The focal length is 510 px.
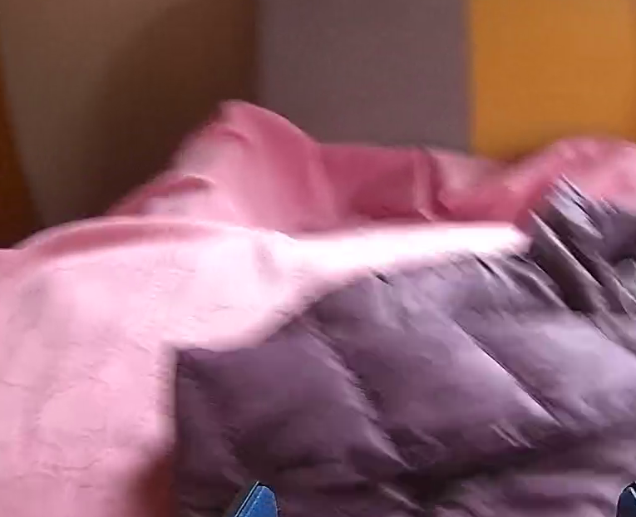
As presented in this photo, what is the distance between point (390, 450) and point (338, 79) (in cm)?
85.5

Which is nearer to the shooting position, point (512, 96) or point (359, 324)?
point (359, 324)

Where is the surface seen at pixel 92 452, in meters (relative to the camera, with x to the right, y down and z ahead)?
(-0.119, 0.089, 0.230)

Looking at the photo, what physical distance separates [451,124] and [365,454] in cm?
83.8

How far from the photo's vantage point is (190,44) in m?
1.22

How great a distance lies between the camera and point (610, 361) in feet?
0.54

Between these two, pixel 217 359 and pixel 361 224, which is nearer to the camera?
pixel 217 359

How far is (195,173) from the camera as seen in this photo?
0.70 meters

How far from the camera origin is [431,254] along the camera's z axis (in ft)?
1.08

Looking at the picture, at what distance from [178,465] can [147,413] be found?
0.06m

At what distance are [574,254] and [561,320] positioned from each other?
7.6 centimetres

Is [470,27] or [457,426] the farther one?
[470,27]

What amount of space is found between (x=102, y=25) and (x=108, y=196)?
50.2 cm

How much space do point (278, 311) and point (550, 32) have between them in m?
0.82

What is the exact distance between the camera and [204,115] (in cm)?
129.0

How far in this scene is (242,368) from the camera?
0.21 meters

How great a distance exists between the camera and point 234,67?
122.2 cm

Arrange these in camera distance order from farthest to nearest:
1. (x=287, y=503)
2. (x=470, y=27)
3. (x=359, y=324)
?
1. (x=470, y=27)
2. (x=359, y=324)
3. (x=287, y=503)

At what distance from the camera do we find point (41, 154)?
1433mm

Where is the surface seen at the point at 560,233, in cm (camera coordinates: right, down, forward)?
(13.5, -1.7, 26.8)

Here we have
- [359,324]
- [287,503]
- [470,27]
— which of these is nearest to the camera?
[287,503]

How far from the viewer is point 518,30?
833 millimetres

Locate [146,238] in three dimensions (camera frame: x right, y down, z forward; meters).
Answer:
(-0.156, -0.022, 0.450)
